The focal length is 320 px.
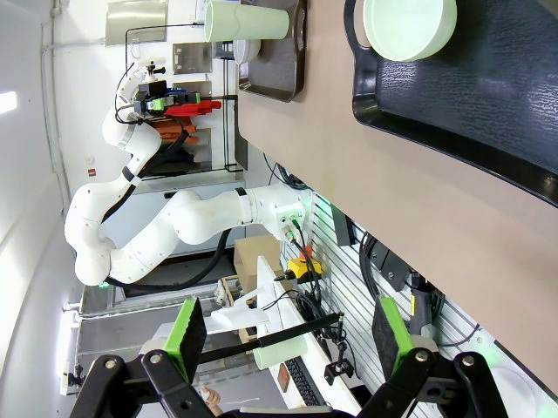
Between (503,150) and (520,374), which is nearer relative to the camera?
(503,150)

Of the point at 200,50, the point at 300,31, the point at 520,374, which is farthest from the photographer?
the point at 200,50

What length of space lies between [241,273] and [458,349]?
2.818 m

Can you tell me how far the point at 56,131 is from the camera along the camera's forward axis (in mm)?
3594

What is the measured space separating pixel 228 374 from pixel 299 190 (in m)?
2.523

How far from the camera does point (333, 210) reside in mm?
786

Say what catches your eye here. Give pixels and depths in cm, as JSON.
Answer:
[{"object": "mint-green bowl", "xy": [410, 26], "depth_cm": 23.2}]

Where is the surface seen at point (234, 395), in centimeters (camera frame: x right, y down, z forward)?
(-42.4, 162.8, 257.7)

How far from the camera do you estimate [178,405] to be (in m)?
0.074

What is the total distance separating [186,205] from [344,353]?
2.013ft

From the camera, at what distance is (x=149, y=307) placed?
3532 mm

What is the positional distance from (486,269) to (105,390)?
12.50 inches

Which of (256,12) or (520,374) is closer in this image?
(520,374)

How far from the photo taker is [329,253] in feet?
2.839

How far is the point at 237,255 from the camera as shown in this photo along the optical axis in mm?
3168

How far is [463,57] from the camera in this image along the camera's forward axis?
9.47 inches

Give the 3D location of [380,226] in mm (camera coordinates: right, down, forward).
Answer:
(137, 11, 420)

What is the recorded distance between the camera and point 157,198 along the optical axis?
13.764ft
